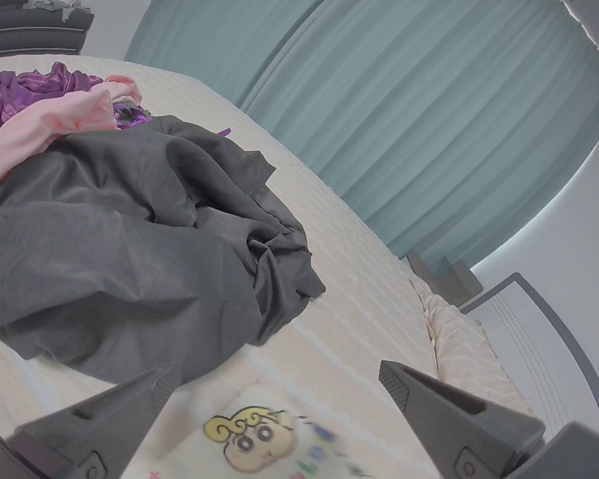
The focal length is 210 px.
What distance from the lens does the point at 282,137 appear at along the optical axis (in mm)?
1252

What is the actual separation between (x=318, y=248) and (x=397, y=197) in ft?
3.104

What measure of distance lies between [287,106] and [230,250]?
1299 millimetres

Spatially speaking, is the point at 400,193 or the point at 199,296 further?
the point at 400,193

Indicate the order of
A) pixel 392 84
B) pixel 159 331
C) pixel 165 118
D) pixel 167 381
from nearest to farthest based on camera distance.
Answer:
1. pixel 167 381
2. pixel 159 331
3. pixel 165 118
4. pixel 392 84

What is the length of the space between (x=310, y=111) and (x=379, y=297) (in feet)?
3.643

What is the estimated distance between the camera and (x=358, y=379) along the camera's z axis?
0.261m

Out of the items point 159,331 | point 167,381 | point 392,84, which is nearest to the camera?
point 167,381

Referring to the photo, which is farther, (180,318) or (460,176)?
(460,176)

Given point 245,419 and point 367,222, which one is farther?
point 367,222

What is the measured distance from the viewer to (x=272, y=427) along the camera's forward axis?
0.144 m

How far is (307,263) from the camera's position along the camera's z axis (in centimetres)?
30.9

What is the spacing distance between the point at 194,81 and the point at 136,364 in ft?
4.409

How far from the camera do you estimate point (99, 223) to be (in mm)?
90

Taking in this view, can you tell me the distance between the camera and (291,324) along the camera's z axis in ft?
0.834

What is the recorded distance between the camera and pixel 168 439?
0.300ft

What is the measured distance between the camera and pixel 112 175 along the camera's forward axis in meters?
0.132

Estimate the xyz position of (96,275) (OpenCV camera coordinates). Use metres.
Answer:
(-0.092, 0.014, 0.070)

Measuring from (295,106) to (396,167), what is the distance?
679 millimetres

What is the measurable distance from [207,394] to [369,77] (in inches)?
55.71

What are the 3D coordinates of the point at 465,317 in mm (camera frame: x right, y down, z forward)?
(695, 301, 715)

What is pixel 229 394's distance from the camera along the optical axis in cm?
14.7

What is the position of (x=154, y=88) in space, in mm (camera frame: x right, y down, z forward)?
(-459, -518, 525)
